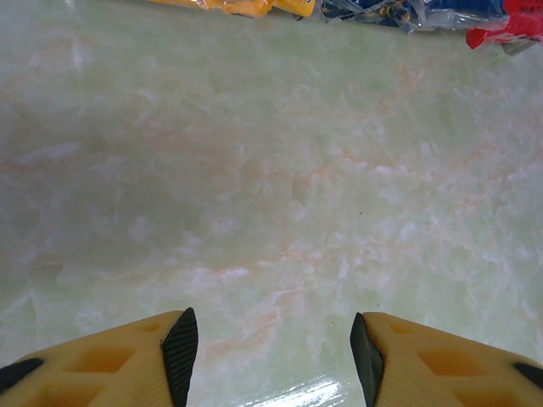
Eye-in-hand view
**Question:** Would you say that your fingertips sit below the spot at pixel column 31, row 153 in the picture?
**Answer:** yes

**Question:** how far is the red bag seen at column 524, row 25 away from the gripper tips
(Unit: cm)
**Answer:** 28.0cm

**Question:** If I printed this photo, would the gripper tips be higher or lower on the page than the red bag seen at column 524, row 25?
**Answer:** lower

